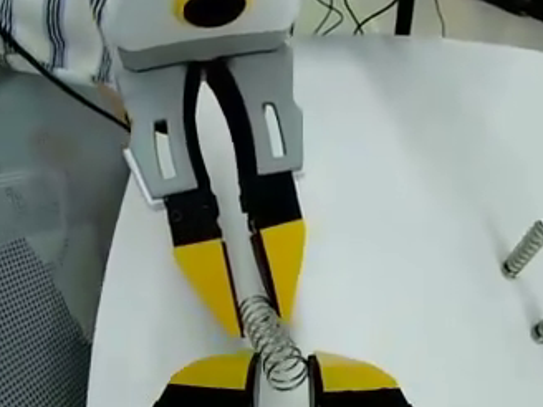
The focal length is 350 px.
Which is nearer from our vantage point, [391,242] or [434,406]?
[434,406]

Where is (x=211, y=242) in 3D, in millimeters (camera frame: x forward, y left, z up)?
(157, 27, -18)

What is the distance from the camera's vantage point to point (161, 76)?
5.72 inches

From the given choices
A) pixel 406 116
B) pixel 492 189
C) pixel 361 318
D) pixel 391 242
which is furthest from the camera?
pixel 406 116

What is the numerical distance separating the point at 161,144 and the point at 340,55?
401mm

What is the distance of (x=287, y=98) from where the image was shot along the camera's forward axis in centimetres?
15.9

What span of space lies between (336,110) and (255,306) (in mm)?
275

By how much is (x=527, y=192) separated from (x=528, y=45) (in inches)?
135.84

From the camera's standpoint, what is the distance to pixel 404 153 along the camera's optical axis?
317 mm

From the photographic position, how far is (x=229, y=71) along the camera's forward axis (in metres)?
0.15

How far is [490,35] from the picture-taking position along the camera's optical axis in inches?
98.58

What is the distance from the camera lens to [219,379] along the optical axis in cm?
8.9

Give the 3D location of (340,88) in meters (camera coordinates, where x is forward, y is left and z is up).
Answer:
(0.404, -0.083, 0.139)

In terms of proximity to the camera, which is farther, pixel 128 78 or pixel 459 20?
pixel 459 20

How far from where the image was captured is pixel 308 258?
246 millimetres

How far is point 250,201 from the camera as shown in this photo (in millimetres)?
157

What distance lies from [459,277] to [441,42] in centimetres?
47.3
